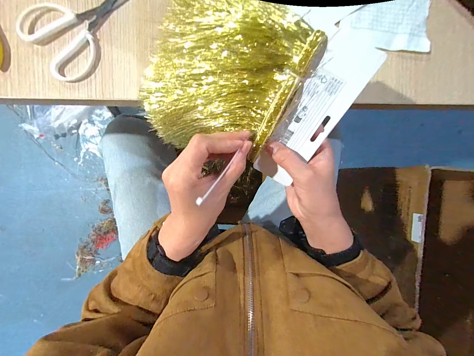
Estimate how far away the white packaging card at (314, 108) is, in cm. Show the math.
Edge pixels: (366, 37), (263, 174)
Real span ≈ 18.8 cm
Span in the image = √((366 - 263)² + (174 - 37)²) = 171 px
Focal length ≈ 210 px
Distance = focal length · real span / span in the image = 210 · 18.8 / 171 = 23.1 cm
